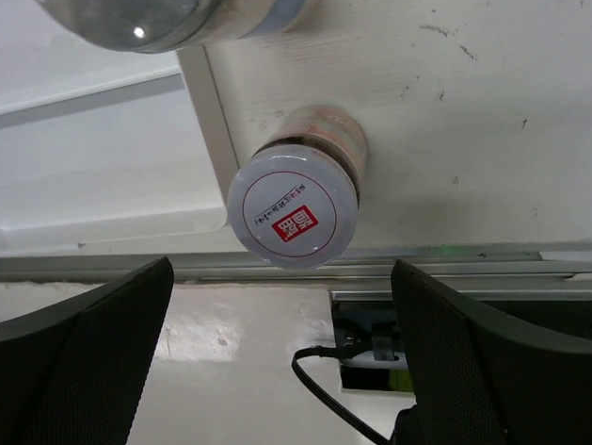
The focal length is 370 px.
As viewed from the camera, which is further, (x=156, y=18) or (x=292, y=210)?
(x=292, y=210)

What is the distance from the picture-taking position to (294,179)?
159 mm

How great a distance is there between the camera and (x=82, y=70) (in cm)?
25.3

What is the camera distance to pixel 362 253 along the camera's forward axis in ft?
0.937

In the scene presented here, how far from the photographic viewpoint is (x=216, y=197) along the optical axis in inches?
11.11

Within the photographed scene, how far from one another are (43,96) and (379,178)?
0.251m

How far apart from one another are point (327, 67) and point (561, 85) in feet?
0.432

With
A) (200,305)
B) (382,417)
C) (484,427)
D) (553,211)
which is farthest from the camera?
(382,417)

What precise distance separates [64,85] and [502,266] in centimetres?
34.7

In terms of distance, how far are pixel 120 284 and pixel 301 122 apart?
0.129 metres

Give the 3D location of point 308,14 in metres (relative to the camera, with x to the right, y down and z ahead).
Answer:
(0.007, -0.117, 0.208)

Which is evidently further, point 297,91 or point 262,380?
point 262,380

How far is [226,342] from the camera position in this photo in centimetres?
35.8

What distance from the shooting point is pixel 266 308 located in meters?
0.325

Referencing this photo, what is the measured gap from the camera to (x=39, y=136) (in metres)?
0.287

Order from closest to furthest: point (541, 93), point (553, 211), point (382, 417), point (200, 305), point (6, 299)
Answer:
point (541, 93), point (553, 211), point (200, 305), point (382, 417), point (6, 299)

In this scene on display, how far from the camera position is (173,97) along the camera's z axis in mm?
251

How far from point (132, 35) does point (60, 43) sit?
20.7 cm

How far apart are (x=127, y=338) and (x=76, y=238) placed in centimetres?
22.8

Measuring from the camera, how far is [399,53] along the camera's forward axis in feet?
0.698

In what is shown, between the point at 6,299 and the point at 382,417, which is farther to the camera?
the point at 6,299

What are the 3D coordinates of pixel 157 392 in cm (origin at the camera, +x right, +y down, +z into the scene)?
(-16.3, 20.0, 42.7)

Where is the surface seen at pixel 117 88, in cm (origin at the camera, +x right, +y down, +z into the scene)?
(-12.4, -9.3, 25.5)
